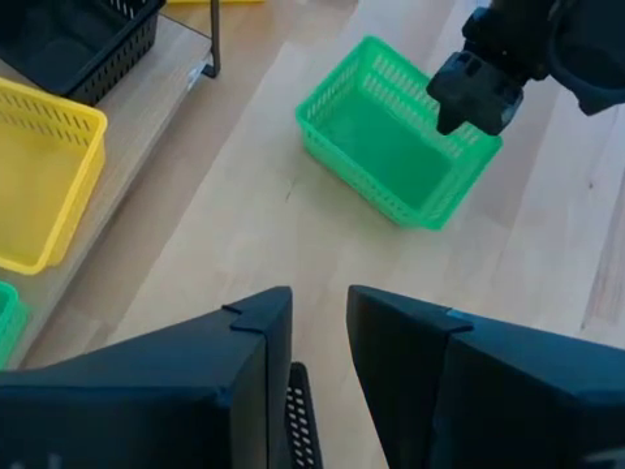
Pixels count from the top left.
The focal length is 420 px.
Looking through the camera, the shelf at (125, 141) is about 32.2 cm away.
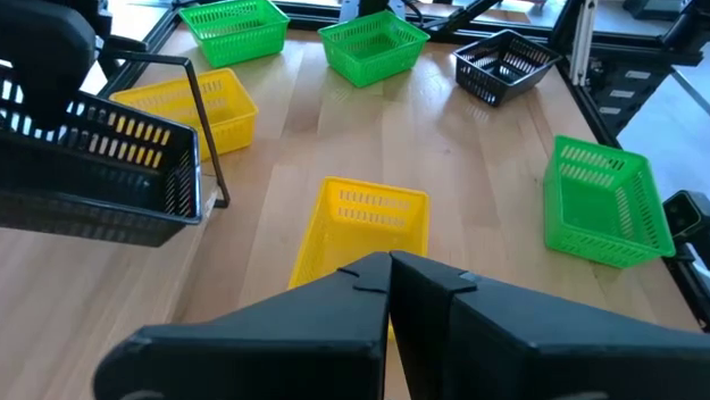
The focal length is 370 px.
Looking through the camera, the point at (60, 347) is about 27.4 cm away.
